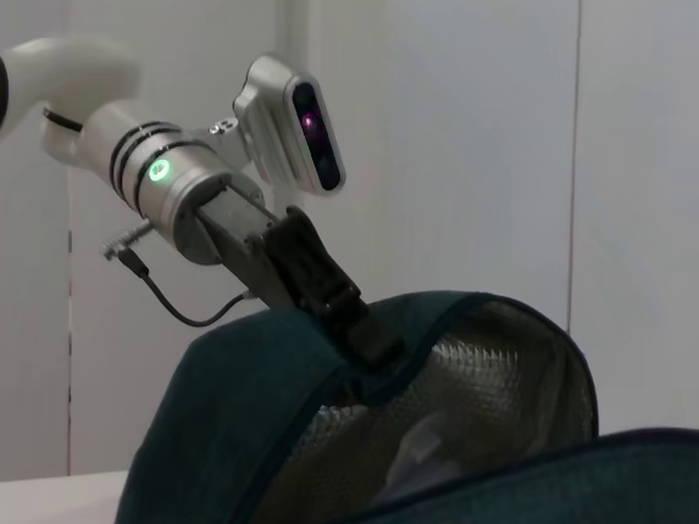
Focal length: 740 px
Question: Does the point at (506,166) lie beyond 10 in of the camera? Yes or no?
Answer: Yes

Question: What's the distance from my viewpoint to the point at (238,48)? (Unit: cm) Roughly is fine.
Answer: 143 cm

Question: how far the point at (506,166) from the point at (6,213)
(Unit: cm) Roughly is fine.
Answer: 105 cm

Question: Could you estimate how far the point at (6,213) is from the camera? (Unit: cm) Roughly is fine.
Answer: 142 cm

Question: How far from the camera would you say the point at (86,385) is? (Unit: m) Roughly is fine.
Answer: 1.51 m

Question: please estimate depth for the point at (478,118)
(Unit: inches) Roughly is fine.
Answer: 31 in

